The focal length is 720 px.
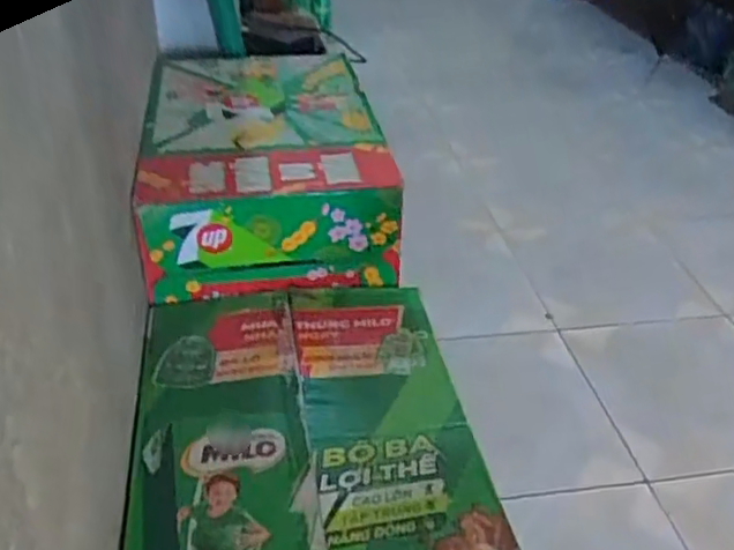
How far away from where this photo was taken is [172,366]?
0.592 meters

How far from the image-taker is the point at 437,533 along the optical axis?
0.472m

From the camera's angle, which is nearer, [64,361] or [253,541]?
[64,361]

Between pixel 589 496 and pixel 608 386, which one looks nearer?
pixel 589 496

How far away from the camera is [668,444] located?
1404mm

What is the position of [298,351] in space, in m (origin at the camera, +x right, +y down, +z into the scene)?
(-0.059, 0.066, 0.617)

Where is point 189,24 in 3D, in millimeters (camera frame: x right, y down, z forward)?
(-235, -331, 951)

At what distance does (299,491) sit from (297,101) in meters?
0.444

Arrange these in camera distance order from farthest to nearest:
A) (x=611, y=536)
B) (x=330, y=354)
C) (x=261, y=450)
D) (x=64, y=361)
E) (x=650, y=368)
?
(x=650, y=368) → (x=611, y=536) → (x=330, y=354) → (x=261, y=450) → (x=64, y=361)

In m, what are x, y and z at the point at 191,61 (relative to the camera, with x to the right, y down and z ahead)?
(-0.208, -0.251, 0.846)

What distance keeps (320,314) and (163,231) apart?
15.7 centimetres

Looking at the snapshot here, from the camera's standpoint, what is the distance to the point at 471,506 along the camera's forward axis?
1.604 feet

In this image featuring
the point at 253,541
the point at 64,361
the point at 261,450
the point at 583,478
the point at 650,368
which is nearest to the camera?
the point at 64,361

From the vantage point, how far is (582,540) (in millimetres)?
1129

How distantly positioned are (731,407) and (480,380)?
0.522 meters

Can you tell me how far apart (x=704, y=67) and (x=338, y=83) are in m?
2.141

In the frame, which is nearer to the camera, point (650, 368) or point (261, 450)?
point (261, 450)

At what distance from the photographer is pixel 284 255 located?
0.655m

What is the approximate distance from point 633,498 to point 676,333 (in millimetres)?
485

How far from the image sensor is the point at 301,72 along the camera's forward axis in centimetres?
82.0

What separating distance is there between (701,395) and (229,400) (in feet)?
3.939

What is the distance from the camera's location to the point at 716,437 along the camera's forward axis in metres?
1.427

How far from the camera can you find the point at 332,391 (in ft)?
1.908
